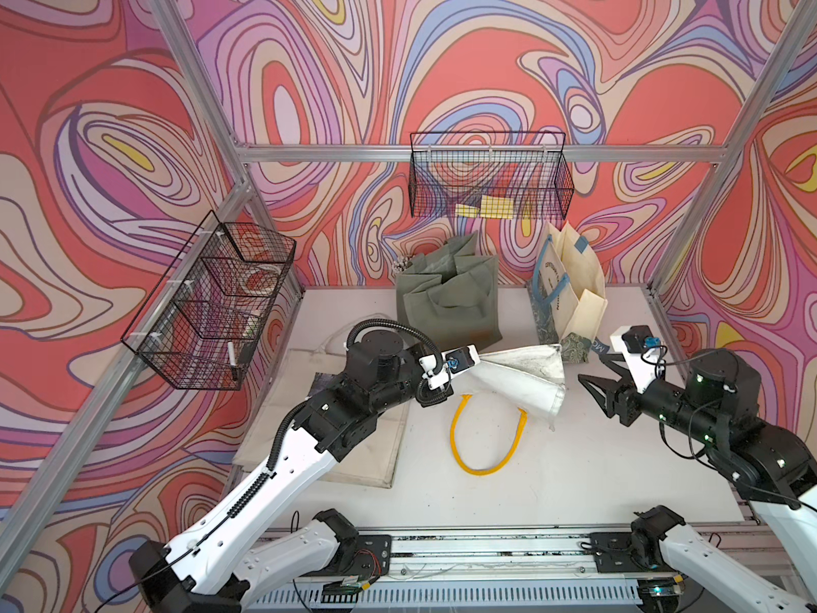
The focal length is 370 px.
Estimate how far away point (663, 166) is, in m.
0.965
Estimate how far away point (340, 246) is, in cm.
115.5
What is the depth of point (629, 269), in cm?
123.8
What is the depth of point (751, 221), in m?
0.857
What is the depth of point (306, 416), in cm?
48.0
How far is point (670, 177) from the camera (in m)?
0.987
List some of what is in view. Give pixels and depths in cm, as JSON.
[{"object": "beige bag blue handles", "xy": [568, 298], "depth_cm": 92.1}, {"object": "yellow sticky notes", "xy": [497, 206], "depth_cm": 93.6}, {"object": "olive green fabric bag", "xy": [447, 291], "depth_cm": 84.3}]
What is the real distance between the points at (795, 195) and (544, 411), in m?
0.670
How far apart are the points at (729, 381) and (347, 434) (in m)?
0.455
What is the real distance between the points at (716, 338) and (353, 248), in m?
1.054
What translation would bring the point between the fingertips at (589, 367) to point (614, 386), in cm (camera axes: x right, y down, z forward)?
0.7, 1.7, -8.7
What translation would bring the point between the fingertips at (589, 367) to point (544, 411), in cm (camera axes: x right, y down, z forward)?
-6.6, 8.5, 4.4
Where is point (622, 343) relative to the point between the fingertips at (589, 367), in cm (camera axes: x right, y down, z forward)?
0.9, -4.6, -10.8
